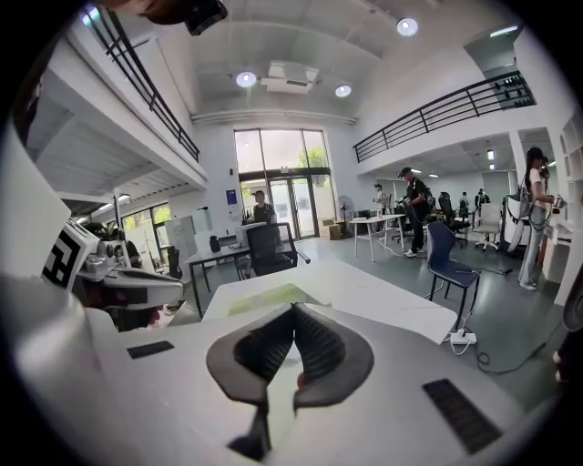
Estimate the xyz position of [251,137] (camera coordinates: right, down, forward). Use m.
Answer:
(-1.561, -3.521, 4.301)

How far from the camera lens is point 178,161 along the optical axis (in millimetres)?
2211

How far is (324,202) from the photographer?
5.490 meters

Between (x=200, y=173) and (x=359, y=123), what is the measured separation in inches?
249.90

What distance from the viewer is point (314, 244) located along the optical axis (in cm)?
448.2

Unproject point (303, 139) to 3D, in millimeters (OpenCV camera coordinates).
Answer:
(355, -3834, 4925)

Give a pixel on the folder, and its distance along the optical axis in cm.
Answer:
(273, 296), 50.8 cm

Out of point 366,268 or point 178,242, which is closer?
point 366,268

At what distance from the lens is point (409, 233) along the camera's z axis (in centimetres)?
337.8

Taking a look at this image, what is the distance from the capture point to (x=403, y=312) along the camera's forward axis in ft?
1.079

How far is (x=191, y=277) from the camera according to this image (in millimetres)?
1485

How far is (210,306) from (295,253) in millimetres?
1058

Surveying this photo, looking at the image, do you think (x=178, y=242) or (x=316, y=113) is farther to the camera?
(x=316, y=113)

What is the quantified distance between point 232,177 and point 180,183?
1712 mm

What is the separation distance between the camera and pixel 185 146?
2.916m

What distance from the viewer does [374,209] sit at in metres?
5.733

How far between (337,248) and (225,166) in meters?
4.395

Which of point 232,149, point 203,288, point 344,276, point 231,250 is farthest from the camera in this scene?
point 232,149
